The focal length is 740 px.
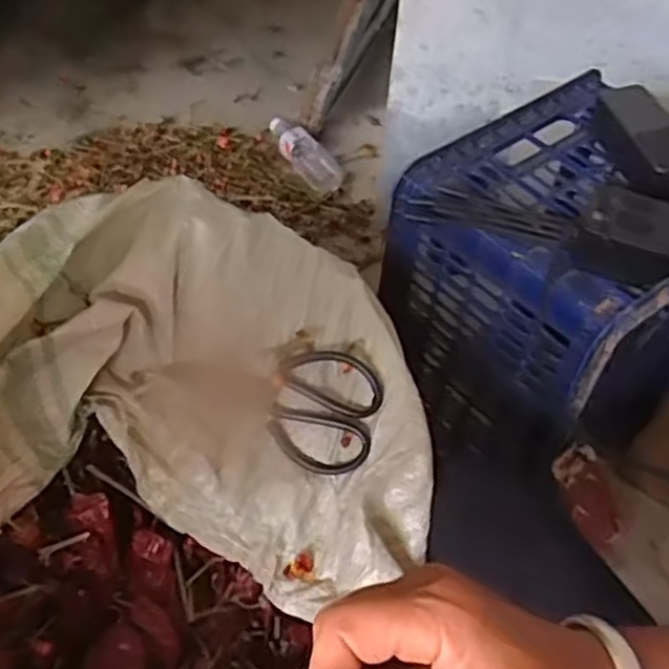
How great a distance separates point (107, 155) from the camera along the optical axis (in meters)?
1.454

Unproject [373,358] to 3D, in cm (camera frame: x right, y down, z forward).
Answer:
(3.4, 2.1, 69.1)

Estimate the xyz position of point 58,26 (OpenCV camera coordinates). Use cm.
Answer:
(-82.0, -91.2, 208.5)

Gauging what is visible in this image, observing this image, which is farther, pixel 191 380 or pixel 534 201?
pixel 534 201

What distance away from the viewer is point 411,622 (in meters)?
0.284

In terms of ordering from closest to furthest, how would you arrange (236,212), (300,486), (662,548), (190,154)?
1. (300,486)
2. (236,212)
3. (662,548)
4. (190,154)

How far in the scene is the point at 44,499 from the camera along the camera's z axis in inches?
25.07

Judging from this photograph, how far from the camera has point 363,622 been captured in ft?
0.944

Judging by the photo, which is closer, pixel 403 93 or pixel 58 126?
pixel 403 93

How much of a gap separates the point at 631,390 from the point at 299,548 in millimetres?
623

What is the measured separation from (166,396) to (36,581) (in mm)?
188

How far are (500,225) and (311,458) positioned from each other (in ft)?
0.975

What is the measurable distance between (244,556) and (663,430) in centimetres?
69.3

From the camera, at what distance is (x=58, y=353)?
0.616 m

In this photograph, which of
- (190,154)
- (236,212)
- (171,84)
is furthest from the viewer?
(171,84)

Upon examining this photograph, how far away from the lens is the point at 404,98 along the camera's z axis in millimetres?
1154

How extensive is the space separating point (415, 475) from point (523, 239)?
0.850 ft

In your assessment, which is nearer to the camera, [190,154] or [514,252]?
[514,252]

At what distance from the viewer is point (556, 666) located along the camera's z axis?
0.288 m

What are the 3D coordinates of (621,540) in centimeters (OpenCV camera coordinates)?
(37.3, 26.8, 101.6)

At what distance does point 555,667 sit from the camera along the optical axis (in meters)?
0.287

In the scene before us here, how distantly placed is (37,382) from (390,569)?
330 mm

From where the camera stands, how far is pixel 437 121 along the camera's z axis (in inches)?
46.46
